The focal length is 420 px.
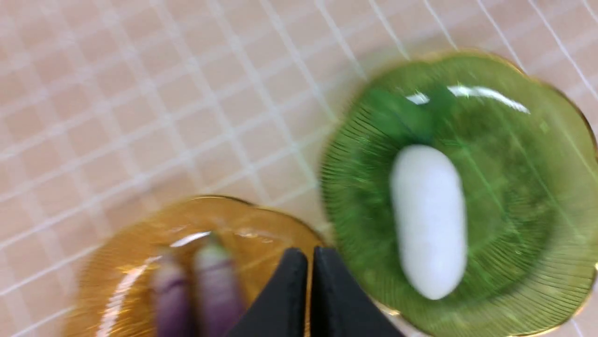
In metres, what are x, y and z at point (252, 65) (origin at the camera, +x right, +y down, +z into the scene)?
(-0.048, -0.108, 0.420)

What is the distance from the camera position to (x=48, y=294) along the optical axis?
0.362 m

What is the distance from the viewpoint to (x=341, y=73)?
423 mm

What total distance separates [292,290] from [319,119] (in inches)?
12.95

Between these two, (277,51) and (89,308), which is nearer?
(89,308)

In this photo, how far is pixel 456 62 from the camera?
383 millimetres

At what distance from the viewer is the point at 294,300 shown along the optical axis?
3.40 inches

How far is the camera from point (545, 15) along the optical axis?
1.482 feet

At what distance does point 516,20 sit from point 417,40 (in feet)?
0.364

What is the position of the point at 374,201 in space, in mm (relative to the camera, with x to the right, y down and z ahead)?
(68, 26, 388)

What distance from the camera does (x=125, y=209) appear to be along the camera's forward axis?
0.381m

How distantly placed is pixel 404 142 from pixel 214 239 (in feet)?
0.643

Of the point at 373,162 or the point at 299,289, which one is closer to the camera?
the point at 299,289

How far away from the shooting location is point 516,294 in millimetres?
373

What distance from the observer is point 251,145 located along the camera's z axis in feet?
1.319

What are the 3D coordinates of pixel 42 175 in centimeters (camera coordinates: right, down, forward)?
(-23.3, 0.2, 38.2)

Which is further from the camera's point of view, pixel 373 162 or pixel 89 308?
pixel 373 162

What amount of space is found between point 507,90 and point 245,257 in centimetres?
28.2

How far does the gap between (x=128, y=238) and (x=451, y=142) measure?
0.305m

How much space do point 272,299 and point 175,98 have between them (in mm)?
356

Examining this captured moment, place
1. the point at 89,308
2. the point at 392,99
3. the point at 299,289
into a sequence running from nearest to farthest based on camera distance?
1. the point at 299,289
2. the point at 89,308
3. the point at 392,99

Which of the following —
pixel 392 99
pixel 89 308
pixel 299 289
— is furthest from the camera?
pixel 392 99

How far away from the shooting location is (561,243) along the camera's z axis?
0.380m
